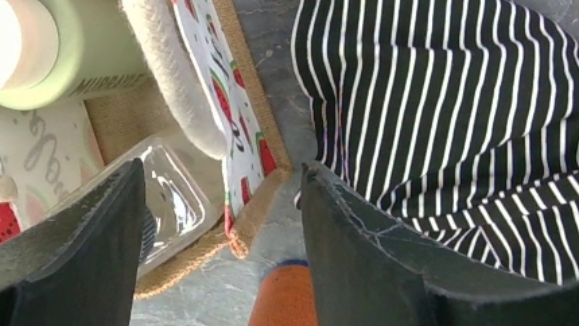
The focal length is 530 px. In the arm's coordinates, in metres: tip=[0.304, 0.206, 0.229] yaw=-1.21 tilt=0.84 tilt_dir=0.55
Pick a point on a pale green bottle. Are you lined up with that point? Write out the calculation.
Pale green bottle: at (53, 37)
Spot straight below the gripper: (286, 123)
Gap right in the picture ≈ -0.098 m
Gap up in the picture ≈ 0.049 m
Picture right, in the arm's axes = (cos(yaw), sin(yaw)) = (cos(-1.21), sin(-1.21)) = (0.353, -0.936)
Picture up, in the arm's axes = (-sin(yaw), cos(yaw)) = (0.936, 0.353)
Move = gap right × picture right + gap up × picture up = -0.098 × (0.353, -0.936) + 0.049 × (0.936, 0.353) = (0.011, 0.109) m
Goal = tip + move = (0.304, 0.206) + (0.011, 0.109) = (0.315, 0.315) m
Length of the move = √(0.011² + 0.109²) = 0.110 m
Lined up (within 0.02 m)? 0.110 ≥ 0.02, so no
